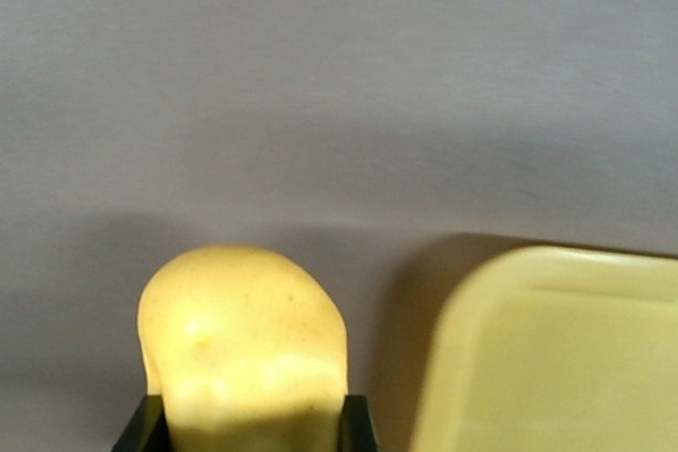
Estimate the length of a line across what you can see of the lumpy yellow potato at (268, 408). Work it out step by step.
Actual size ~ 4.2 cm
Edge pixels: (167, 422), (342, 399)
Size in the image = sqrt((342 - 167)**2 + (422 - 399)**2) = 177 px
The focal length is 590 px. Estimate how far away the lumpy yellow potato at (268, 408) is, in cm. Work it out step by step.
Distance = focal length * actual size / size in the image = 590 * 4.2 / 177 = 14.0 cm
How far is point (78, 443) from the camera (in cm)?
22.4
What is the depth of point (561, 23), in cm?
20.4
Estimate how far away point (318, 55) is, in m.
0.20
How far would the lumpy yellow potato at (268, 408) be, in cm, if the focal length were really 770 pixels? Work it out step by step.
Distance = focal length * actual size / size in the image = 770 * 4.2 / 177 = 18.3 cm
